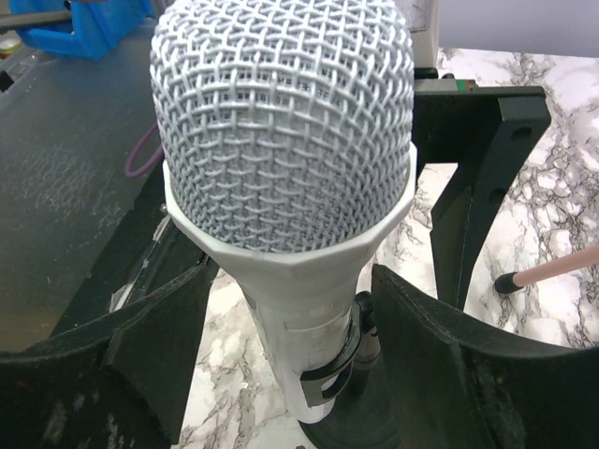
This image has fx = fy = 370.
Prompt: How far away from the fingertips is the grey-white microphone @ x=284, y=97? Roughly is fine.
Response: 9 cm.

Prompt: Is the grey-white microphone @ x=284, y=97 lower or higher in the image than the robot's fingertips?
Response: Higher.

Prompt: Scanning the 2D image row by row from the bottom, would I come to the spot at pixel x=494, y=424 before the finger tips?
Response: Yes.

